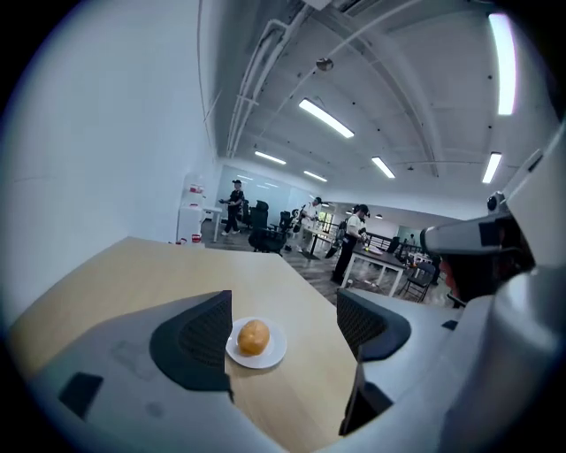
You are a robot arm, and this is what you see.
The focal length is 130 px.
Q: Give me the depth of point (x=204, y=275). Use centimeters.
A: Maybe 47.3 cm.
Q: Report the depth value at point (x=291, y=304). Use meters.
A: About 0.444 m from the camera.
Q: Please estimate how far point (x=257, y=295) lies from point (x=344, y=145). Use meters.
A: 4.434 m
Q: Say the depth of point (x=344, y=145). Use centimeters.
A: Somewhere near 344.6 cm.
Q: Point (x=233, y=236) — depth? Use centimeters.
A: About 357.6 cm.
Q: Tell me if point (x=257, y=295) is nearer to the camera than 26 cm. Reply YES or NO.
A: NO.
